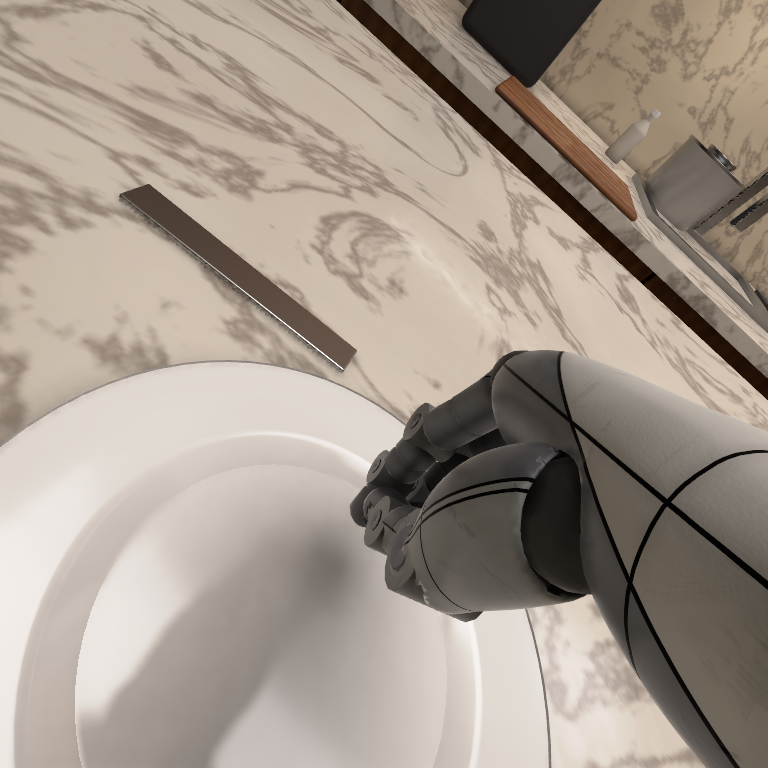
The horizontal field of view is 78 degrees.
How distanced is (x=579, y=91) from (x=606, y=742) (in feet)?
6.790

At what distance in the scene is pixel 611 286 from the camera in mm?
851

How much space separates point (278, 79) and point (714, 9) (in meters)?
1.782

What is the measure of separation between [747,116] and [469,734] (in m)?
2.195

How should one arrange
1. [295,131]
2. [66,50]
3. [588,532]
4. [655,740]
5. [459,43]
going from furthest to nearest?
1. [459,43]
2. [295,131]
3. [66,50]
4. [655,740]
5. [588,532]

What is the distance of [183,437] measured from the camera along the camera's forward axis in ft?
0.717

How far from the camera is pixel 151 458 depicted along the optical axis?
20.5cm

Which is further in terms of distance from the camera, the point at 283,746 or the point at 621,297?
the point at 621,297

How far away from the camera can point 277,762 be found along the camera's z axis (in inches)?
6.98

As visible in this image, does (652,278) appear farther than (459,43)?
Yes

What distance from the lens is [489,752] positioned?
21.7cm

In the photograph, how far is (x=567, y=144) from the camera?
3.670 feet

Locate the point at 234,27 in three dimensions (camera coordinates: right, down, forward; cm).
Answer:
(-17.4, -41.5, 54.9)

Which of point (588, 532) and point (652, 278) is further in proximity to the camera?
point (652, 278)

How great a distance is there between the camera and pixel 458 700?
8.99 inches

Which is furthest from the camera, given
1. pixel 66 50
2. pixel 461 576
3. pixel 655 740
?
pixel 66 50

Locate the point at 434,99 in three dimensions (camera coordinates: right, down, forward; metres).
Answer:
(0.095, -0.534, 0.885)

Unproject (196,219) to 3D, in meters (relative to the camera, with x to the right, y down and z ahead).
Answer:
(-0.130, -0.114, 0.328)

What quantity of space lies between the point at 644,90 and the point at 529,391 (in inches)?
83.54

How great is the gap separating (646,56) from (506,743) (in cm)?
212.4

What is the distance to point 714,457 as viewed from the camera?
6.3cm

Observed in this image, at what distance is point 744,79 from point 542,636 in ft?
6.899

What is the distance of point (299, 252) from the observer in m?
0.374
